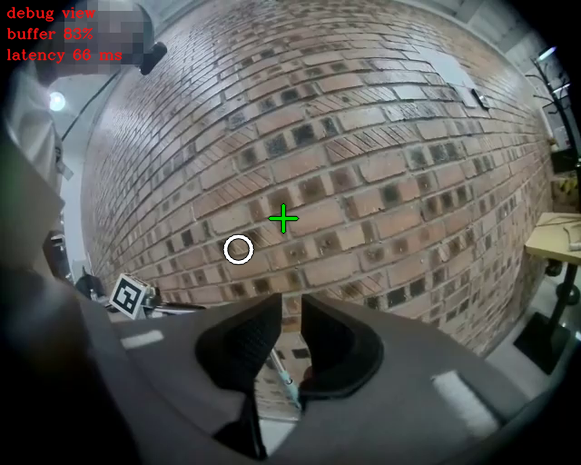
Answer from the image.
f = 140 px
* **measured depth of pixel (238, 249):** 12 in
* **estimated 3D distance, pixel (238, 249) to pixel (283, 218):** 5 in
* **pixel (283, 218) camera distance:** 11 in
